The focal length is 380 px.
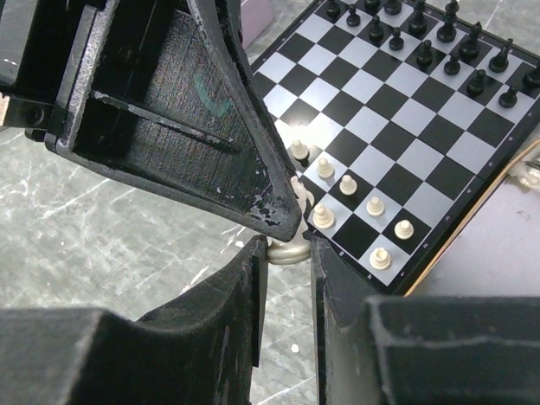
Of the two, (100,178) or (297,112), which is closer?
(297,112)

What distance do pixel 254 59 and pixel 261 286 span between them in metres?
0.37

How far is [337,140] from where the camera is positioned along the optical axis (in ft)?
1.21

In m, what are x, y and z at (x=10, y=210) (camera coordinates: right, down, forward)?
(-0.308, 0.010, 0.476)

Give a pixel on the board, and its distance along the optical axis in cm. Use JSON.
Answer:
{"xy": [415, 158], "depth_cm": 34.1}

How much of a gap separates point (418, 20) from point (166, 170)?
0.36 m

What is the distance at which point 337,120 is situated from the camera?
14.81 inches

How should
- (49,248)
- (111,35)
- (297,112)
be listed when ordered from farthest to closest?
(49,248)
(297,112)
(111,35)

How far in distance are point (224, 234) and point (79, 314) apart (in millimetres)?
351

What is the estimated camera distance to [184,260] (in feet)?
1.28

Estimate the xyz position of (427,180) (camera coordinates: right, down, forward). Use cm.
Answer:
(14.4, -2.0, 33.1)

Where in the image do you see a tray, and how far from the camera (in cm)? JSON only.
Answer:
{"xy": [520, 245], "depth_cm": 30.4}

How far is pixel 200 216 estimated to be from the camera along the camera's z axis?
1.320 feet

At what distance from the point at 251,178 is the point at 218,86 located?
0.03 meters

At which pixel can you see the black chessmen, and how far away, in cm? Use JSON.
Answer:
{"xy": [451, 54], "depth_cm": 36.5}

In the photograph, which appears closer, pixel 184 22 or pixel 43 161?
pixel 184 22

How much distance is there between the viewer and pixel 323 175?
35.5 centimetres

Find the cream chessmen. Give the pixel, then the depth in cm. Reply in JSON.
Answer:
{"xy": [349, 185], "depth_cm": 33.7}

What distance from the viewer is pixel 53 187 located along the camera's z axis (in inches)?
18.53

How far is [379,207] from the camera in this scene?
12.90 inches

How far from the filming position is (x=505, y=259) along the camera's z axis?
30.4cm
